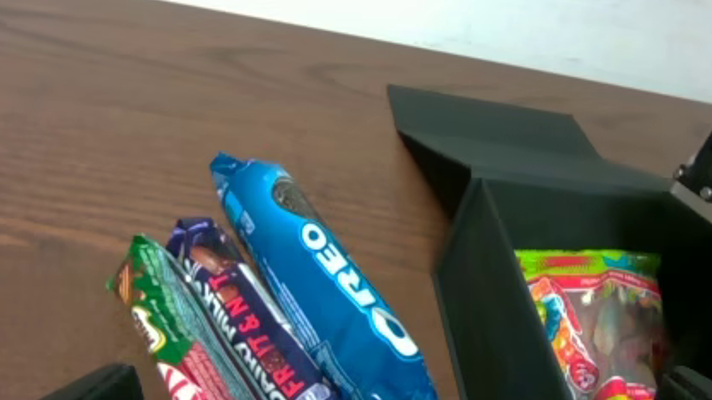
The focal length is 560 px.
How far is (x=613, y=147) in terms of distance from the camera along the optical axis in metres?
0.541

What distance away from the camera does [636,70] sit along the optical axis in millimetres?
671

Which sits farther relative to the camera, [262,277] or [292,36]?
[292,36]

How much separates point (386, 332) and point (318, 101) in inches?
11.45

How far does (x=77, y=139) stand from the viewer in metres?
0.376

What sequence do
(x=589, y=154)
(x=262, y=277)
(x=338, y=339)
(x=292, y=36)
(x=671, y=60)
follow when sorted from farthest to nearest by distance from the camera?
(x=671, y=60) → (x=292, y=36) → (x=589, y=154) → (x=262, y=277) → (x=338, y=339)

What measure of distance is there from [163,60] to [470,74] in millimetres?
313

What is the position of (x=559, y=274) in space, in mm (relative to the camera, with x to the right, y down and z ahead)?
(113, 41, 300)

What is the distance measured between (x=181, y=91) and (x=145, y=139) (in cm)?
7.1

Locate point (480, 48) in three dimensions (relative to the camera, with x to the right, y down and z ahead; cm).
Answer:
(14.5, -17.5, 63.6)

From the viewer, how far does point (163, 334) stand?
0.240m

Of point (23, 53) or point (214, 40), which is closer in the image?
point (23, 53)

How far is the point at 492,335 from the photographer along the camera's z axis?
26.1 cm

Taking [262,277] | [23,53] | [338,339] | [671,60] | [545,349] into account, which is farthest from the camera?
[671,60]

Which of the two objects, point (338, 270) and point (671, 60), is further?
point (671, 60)

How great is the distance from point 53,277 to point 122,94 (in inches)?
7.22

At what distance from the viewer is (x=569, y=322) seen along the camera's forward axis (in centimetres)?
28.1

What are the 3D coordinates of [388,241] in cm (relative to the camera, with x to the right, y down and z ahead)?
(2.2, 2.7, 36.2)

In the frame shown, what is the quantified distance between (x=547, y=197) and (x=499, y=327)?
0.268 feet

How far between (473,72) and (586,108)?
13.2 cm

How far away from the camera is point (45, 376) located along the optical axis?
24.8cm

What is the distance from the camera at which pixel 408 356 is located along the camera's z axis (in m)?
0.226

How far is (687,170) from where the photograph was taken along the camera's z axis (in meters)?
0.259
